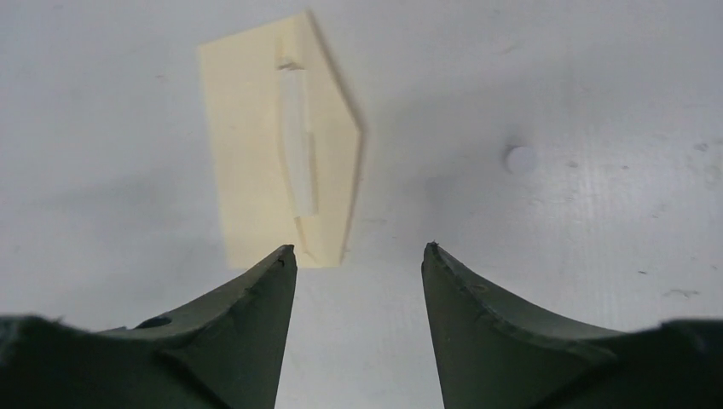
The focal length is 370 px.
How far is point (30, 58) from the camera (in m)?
0.452
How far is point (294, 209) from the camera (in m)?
0.334
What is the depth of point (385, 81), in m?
0.292
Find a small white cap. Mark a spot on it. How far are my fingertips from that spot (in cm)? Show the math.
Where the fingertips would meet: pixel (358, 252), depth ≈ 14.9 cm
Small white cap: pixel (520, 161), depth ≈ 26.2 cm
Ahead = object depth − fingertip depth = 26.2 − 14.9 = 11.3 cm
Right of the fingertips ≈ 11.4 cm
Down from the fingertips ≈ -5.1 cm
Total distance = √(ahead² + right² + down²) = √(11.3² + 11.4² + (-5.1)²) = 16.8 cm
